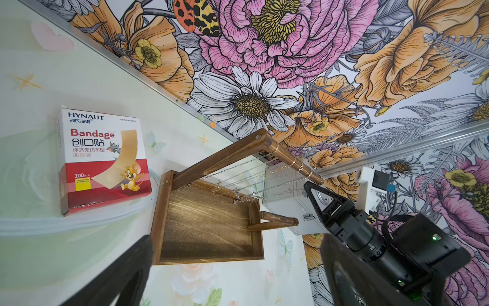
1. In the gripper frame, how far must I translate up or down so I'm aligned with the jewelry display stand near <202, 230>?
Down: 24.2 cm.
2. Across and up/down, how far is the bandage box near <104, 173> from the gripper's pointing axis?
Left: 19.5 cm, then down: 5.5 cm.
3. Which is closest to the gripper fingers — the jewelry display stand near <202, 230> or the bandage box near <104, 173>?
The bandage box.
